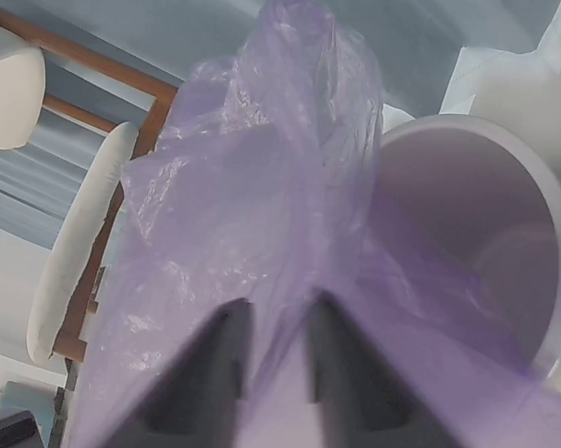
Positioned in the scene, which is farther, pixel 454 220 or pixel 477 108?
pixel 477 108

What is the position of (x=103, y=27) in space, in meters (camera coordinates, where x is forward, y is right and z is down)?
(0.417, -0.262, -0.270)

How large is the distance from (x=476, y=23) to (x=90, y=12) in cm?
54.7

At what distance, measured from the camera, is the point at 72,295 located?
39.9 centimetres

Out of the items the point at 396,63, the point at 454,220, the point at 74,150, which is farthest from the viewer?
the point at 74,150

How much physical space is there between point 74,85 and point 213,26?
36.5cm

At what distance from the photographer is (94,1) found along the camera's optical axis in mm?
390

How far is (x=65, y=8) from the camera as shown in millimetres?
386

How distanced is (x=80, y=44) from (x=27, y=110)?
29.0cm

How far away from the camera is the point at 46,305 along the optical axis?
37.7 cm

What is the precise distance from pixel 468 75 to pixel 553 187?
0.397 meters

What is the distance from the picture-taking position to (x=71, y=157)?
32.32 inches

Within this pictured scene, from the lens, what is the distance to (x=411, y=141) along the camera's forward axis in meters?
0.270

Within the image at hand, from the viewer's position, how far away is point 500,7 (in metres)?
0.306

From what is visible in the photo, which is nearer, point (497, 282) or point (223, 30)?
point (497, 282)

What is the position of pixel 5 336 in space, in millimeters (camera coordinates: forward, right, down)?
(2532, -2248, 1081)

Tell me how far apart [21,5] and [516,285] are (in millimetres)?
725

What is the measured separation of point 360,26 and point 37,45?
45.7cm

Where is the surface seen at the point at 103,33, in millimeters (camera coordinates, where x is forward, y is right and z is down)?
(423, -265, -263)

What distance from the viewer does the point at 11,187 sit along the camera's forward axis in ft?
4.293

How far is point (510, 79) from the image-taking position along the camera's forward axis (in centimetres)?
41.9

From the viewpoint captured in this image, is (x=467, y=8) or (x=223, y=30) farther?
(x=223, y=30)

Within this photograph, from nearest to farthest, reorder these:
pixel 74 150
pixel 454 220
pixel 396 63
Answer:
1. pixel 454 220
2. pixel 396 63
3. pixel 74 150
